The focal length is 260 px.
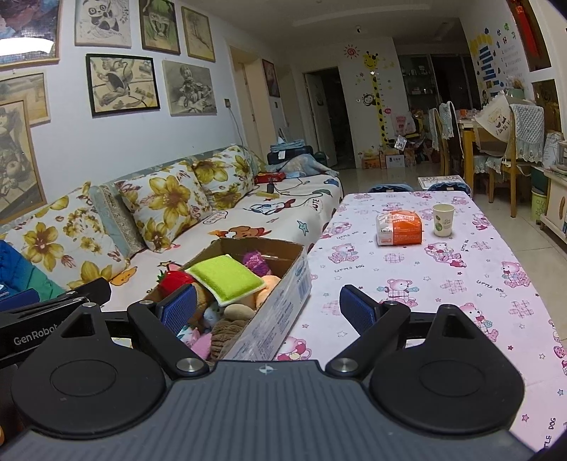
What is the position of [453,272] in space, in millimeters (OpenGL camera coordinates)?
(314, -77, -363)

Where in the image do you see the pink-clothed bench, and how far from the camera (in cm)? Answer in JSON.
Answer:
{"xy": [443, 280], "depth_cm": 35.5}

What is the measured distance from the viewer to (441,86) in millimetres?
2863

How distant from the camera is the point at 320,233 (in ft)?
3.686

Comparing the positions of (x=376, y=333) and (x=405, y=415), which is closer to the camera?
(x=405, y=415)

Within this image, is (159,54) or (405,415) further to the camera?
(159,54)

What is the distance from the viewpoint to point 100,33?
0.868 meters

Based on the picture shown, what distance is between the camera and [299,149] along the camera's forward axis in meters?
1.869

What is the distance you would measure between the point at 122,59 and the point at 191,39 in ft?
2.292

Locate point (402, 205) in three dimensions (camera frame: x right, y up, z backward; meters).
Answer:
(0.408, 0.067, -0.733)

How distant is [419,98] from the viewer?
3.104 m

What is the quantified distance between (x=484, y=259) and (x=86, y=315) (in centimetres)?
54.6

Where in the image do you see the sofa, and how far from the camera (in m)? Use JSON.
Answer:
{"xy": [248, 216], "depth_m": 1.196}

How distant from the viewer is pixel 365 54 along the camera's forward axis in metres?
2.886

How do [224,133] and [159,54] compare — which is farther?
[224,133]

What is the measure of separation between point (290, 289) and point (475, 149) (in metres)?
1.977

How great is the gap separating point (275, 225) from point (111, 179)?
78.4 cm

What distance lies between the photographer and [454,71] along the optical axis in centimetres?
267.7

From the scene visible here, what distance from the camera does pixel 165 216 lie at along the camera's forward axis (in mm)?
991
